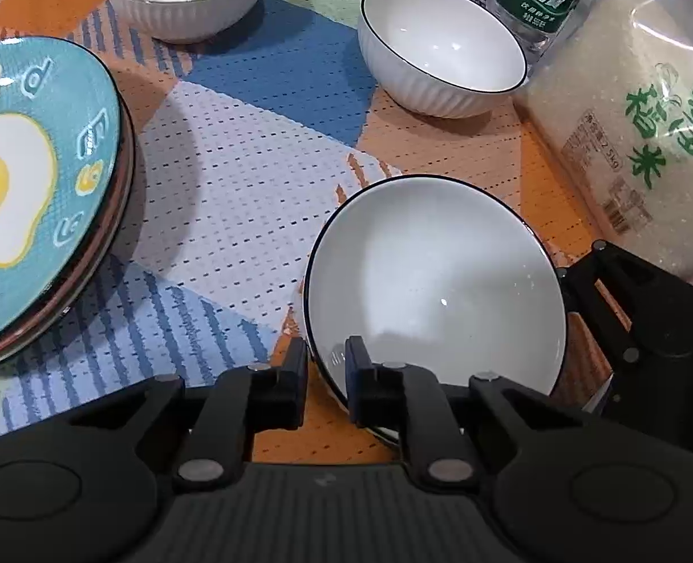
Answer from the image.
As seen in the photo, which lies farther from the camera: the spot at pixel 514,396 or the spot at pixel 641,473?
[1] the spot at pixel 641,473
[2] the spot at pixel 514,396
[2] the spot at pixel 514,396
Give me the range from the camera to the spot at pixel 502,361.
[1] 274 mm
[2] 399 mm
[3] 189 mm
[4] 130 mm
[3] 189 mm
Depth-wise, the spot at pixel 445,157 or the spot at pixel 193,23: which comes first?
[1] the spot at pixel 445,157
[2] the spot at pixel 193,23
[2] the spot at pixel 193,23
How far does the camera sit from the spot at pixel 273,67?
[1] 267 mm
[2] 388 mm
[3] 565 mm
[1] 267 mm
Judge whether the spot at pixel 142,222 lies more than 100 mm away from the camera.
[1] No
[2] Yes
[2] Yes
